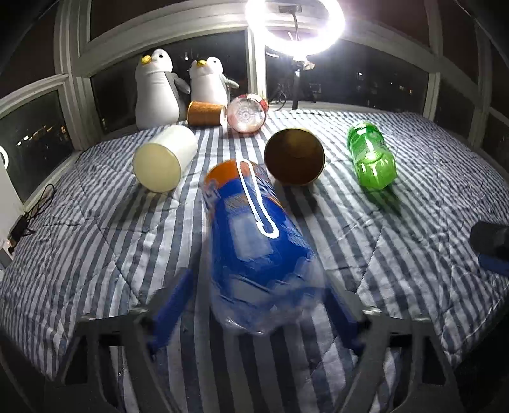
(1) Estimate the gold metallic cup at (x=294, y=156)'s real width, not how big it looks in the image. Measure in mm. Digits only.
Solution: 73
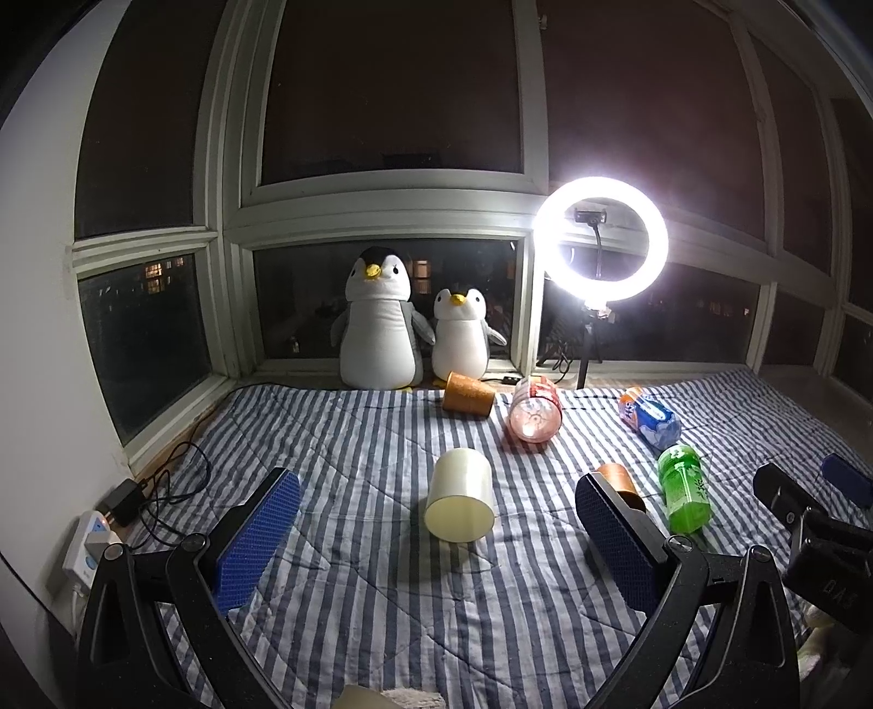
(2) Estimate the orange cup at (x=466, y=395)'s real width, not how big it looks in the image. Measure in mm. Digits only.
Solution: 87
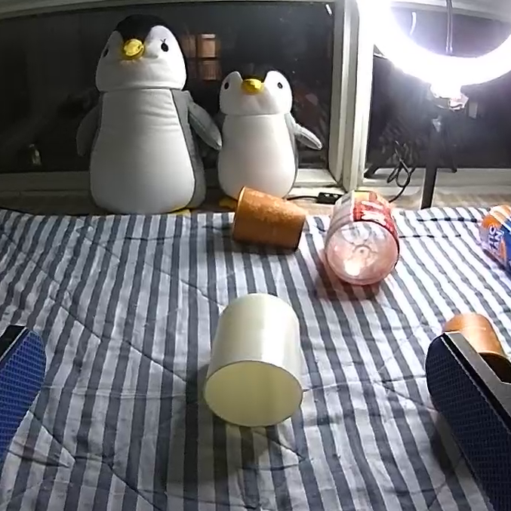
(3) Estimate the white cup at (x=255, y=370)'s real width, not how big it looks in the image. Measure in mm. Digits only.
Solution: 70
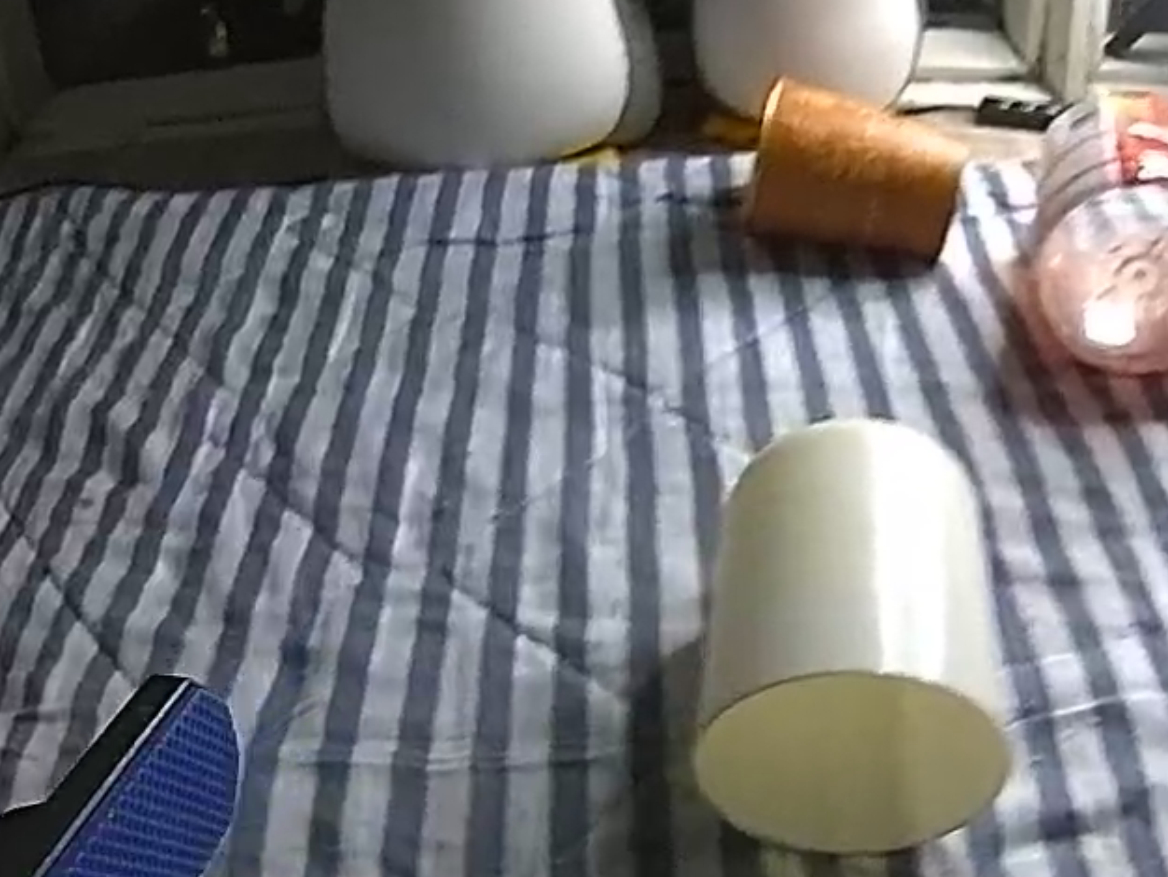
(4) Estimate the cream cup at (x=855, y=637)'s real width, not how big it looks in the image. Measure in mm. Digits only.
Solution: 68
